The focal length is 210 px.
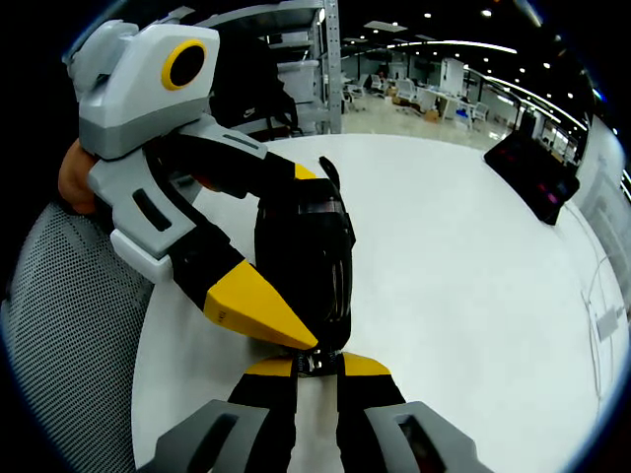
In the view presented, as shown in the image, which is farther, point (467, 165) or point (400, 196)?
point (467, 165)

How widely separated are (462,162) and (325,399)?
1.340ft

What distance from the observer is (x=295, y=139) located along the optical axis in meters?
0.402

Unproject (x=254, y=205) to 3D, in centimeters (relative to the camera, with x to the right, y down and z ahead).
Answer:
(-7.8, -5.6, 24.9)

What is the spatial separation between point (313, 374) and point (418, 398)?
0.237 ft

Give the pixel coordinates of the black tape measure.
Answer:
(301, 237)

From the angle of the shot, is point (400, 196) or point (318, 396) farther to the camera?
point (400, 196)

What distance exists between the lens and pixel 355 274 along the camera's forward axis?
0.162 metres

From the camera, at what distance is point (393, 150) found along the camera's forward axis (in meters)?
0.324

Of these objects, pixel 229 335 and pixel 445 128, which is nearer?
pixel 229 335

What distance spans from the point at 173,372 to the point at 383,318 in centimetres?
16.7

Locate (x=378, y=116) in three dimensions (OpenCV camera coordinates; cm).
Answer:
(89.8, -198.1, 254.0)

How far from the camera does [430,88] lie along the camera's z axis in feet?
8.529

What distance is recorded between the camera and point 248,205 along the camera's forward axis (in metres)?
0.249

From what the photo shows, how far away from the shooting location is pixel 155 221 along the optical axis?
0.068m

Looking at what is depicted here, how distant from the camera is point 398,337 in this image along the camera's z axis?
0.128 m

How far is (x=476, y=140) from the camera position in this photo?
2.231 metres

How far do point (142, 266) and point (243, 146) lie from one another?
0.360 feet
